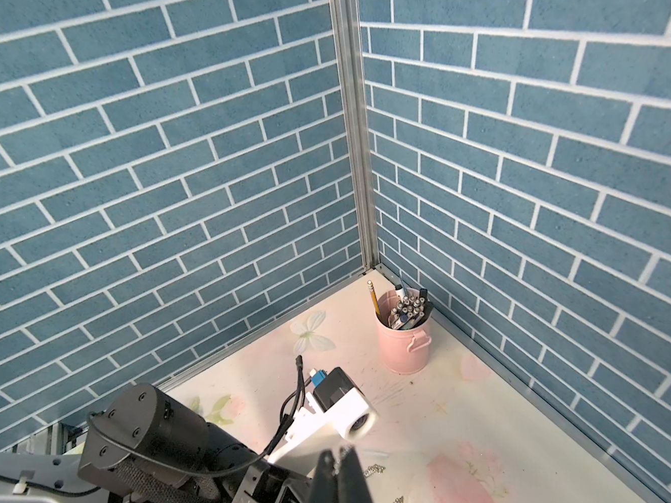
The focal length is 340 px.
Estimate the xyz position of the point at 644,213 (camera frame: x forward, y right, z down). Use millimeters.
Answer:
(334, 297, -34)

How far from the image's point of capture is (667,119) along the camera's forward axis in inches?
11.62

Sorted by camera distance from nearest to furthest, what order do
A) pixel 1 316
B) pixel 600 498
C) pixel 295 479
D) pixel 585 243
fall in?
pixel 295 479, pixel 585 243, pixel 600 498, pixel 1 316

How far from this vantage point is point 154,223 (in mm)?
564

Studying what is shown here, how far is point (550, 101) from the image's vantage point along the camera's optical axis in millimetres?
369

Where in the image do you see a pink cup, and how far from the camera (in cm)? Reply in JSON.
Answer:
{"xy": [403, 347], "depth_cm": 55.6}

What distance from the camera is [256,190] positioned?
64.0 centimetres

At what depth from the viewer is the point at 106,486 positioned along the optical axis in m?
0.231

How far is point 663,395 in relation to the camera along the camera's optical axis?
383 millimetres

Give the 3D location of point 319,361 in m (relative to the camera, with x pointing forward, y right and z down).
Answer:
(0.650, -0.031, 0.201)

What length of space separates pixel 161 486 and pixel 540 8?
51.4 cm

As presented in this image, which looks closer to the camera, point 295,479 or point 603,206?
point 295,479

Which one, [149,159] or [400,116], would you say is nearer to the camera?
[149,159]

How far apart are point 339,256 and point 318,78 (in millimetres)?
375

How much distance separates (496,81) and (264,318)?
0.619m

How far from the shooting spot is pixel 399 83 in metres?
0.555

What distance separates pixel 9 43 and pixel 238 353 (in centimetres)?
54.2

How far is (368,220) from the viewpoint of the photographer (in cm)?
79.3
